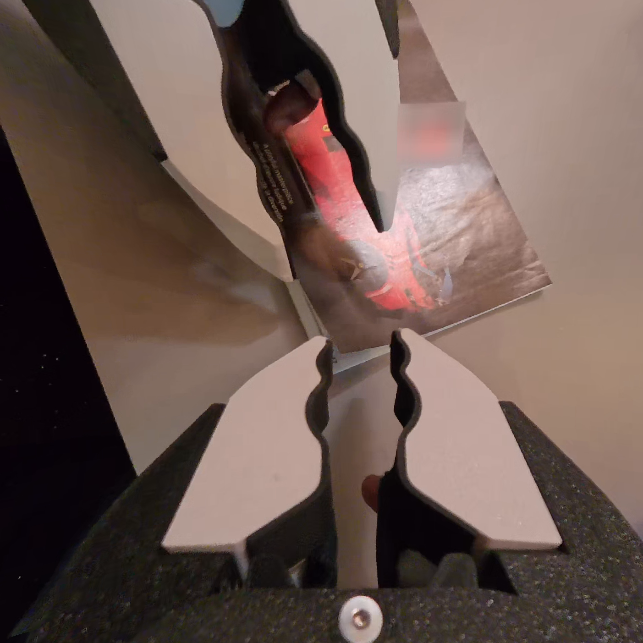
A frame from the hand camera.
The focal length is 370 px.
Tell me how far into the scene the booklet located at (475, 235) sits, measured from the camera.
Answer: 7.5 in.
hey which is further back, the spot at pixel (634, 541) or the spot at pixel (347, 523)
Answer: The spot at pixel (347, 523).
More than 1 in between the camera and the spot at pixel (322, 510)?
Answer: Yes.
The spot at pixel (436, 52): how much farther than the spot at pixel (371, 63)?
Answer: 3.8 in.
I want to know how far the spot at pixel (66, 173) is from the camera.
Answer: 7.3 in.
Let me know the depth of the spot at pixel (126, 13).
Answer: 4.5 in.
